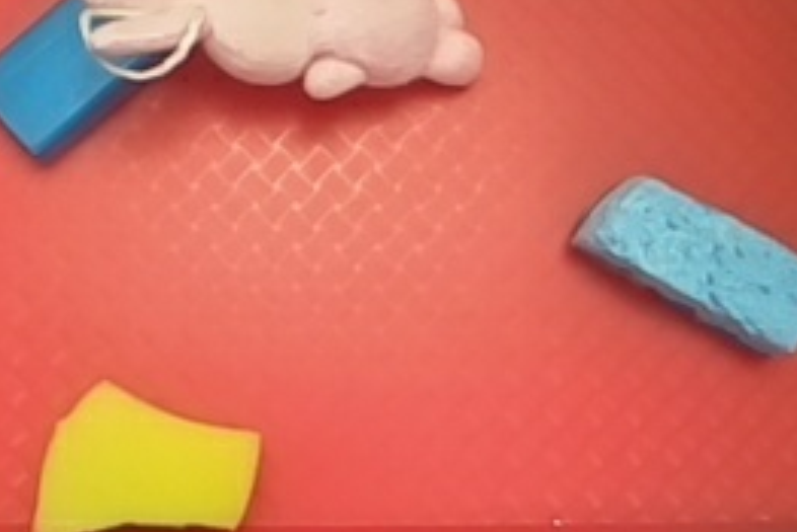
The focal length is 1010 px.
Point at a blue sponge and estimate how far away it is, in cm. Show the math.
Pixel: (707, 262)
Edges: (684, 309), (735, 216)
Span in pixels = √((735 − 684)² + (309 − 216)²) = 106 px
Actual span ≈ 3.0 cm
Distance from the camera = focal length × actual span / span in pixels = 1010 × 3.0 / 106 = 28.6 cm
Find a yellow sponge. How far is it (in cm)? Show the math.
Pixel: (144, 466)
Edges: (42, 457), (252, 492)
Span in pixels = √((252 − 42)² + (492 − 457)²) = 213 px
Actual span ≈ 5.5 cm
Distance from the camera = focal length × actual span / span in pixels = 1010 × 5.5 / 213 = 26.1 cm
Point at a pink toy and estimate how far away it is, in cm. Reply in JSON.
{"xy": [320, 16], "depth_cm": 25.7}
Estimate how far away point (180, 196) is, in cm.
29.1
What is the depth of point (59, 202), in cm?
29.0
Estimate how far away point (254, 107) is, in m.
0.293
